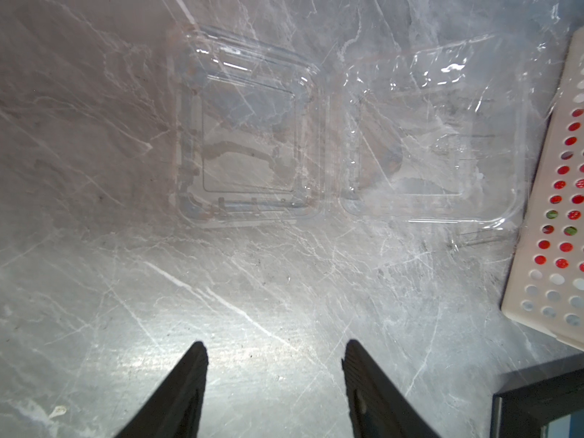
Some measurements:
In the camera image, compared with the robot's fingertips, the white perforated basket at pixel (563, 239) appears higher.
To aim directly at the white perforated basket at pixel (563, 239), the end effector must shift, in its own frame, down.
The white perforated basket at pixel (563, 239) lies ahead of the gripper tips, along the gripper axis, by 5.2 inches.
